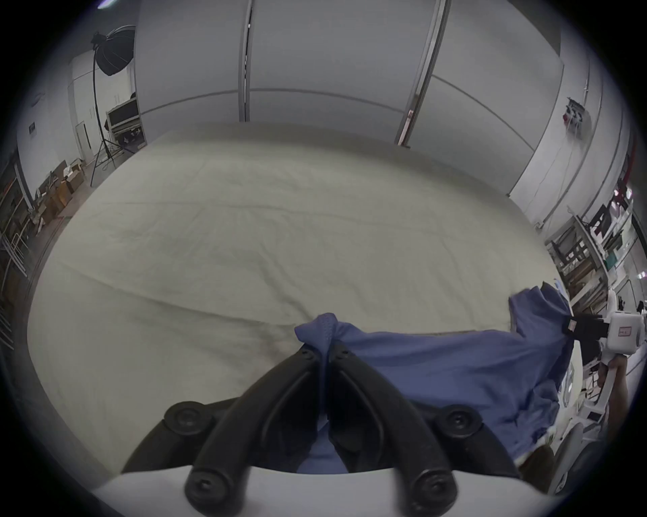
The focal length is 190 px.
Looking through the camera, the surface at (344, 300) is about 24.1 cm away.
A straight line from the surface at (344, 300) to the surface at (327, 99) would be 115.1 cm long.
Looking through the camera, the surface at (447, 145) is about 96.6 cm away.
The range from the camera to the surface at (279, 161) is 37.0 cm.
